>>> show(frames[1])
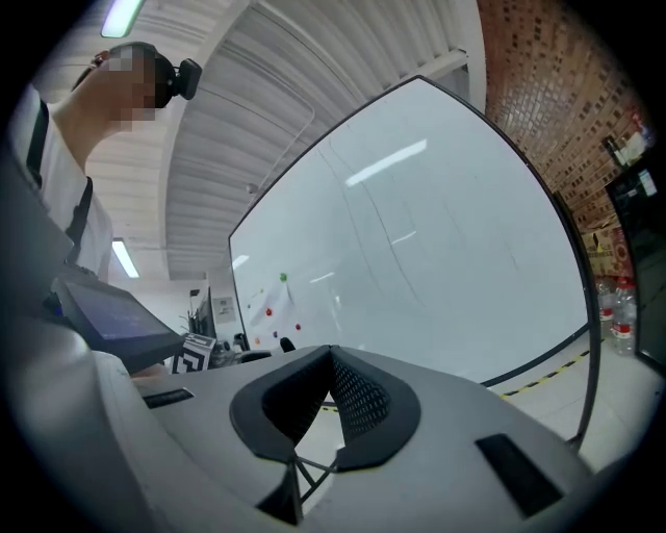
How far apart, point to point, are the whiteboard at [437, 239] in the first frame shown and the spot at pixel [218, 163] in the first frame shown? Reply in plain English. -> ~2284 mm
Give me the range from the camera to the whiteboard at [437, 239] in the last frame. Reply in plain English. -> Roughly 342 mm.
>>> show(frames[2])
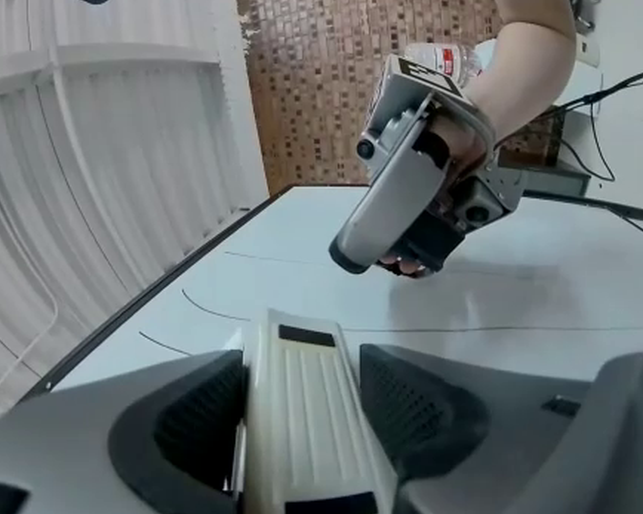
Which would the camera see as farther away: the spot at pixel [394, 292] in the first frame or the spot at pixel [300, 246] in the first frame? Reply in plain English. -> My answer is the spot at pixel [300, 246] in the first frame.
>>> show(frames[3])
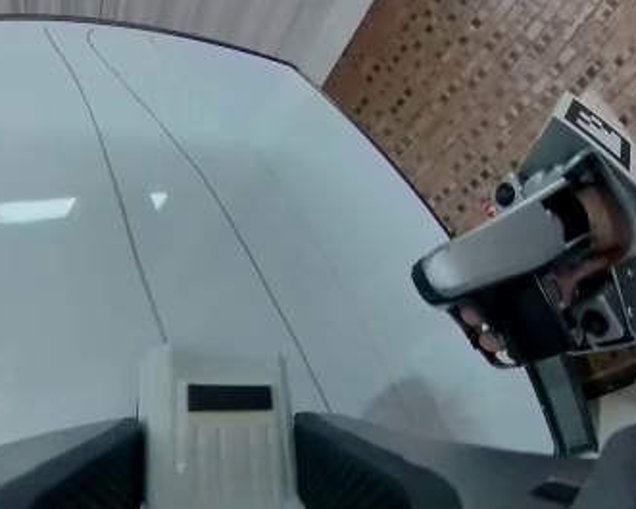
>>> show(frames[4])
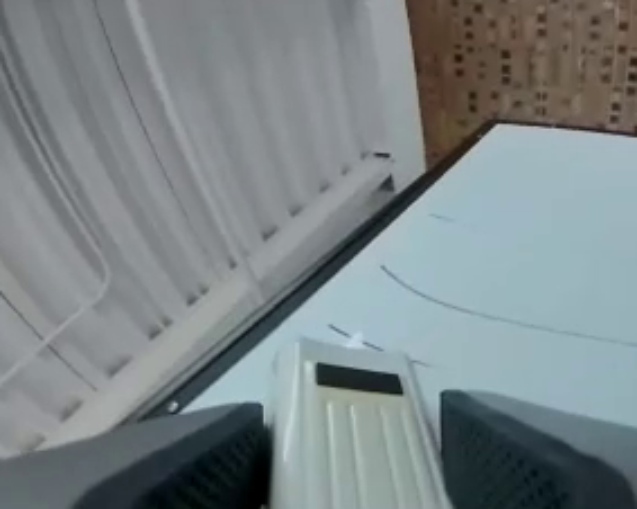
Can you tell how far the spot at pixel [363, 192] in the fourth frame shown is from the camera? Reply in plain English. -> Roughly 2336 mm from the viewpoint.
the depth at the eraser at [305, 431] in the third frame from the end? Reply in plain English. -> Roughly 77 mm.
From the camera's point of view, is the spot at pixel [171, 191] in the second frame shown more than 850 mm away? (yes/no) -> Yes
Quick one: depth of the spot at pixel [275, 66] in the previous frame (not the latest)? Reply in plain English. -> It's roughly 524 mm from the lens.
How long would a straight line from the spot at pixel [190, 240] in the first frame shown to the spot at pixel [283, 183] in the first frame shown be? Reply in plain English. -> Around 2981 mm, point to point.
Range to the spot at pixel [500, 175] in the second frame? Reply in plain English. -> It's 138 mm away.
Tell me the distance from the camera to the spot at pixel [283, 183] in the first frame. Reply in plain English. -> It's roughly 674 mm from the lens.
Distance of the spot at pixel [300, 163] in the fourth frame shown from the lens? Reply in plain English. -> I'd estimate 2087 mm.
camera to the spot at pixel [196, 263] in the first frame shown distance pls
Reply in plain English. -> Somewhere near 3092 mm.
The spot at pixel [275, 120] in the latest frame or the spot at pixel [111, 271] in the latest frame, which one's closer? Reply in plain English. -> The closer one is the spot at pixel [111, 271] in the latest frame.
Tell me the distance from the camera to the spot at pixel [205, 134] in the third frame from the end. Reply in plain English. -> 1762 mm, roughly.
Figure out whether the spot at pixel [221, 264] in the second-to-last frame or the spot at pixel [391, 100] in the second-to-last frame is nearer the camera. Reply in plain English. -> The spot at pixel [221, 264] in the second-to-last frame, by the look of it.
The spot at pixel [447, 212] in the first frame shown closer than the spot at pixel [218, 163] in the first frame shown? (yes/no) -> Yes
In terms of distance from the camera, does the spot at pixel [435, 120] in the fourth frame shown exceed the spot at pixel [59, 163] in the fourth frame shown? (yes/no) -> Yes
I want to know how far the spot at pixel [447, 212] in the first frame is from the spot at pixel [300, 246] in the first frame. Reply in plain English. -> Roughly 481 mm.
